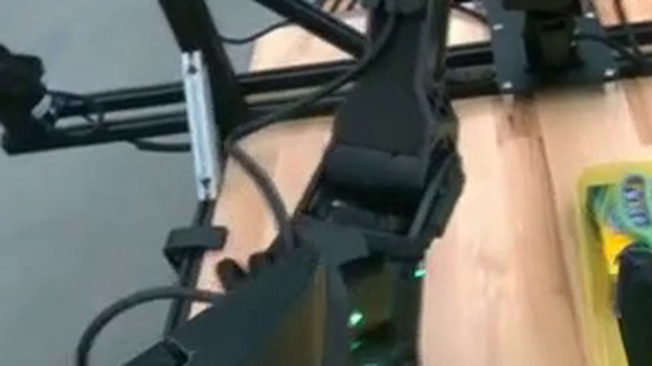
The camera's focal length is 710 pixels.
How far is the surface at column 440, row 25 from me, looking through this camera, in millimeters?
About 410mm from the camera.
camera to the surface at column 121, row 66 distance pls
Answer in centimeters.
About 254.6cm from the camera.
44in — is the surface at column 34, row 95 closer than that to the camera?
yes
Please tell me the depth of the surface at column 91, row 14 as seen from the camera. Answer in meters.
It's 2.867m away.
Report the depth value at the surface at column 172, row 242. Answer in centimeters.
Around 71.7cm.
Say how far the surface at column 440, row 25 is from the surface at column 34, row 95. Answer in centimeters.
My estimate is 58.5cm.
